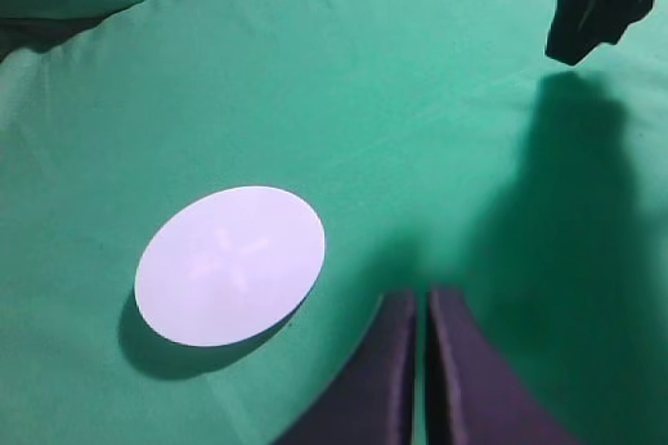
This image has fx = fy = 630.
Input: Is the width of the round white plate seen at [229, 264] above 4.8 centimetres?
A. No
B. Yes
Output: B
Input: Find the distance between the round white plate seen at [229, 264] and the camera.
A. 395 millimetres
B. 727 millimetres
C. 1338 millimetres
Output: A
